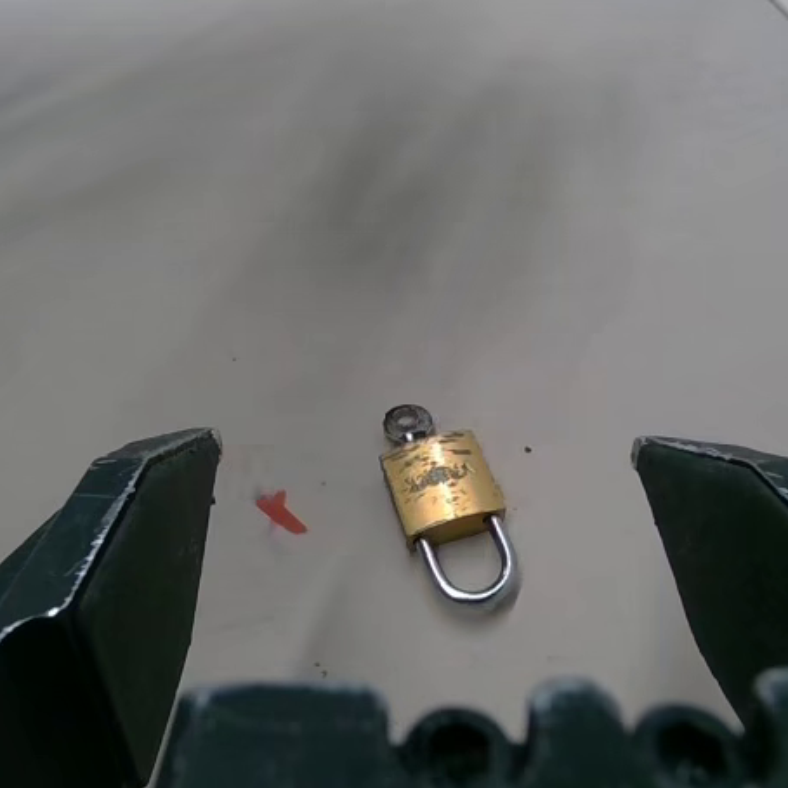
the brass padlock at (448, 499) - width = 2 centimeters
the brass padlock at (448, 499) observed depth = 15 centimeters
